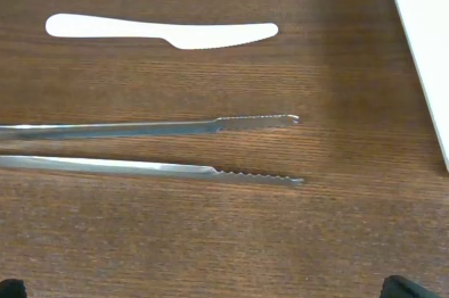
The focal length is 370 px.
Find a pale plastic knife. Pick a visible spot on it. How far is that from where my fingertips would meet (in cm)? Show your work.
Where the fingertips would meet: pixel (203, 297), depth ≈ 9.5 cm
Pale plastic knife: pixel (70, 25), depth ≈ 28.6 cm
Forward = object depth - fingertip depth = 28.6 - 9.5 = 19.1 cm
Right of the fingertips ≈ -10.5 cm
Down from the fingertips ≈ -14.4 cm
Total distance = sqrt(forward^2 + right^2 + down^2) = sqrt(19.1^2 + (-10.5)^2 + (-14.4)^2) = 26.1 cm
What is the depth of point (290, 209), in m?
0.202
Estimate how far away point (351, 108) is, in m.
0.227
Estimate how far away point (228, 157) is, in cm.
22.0
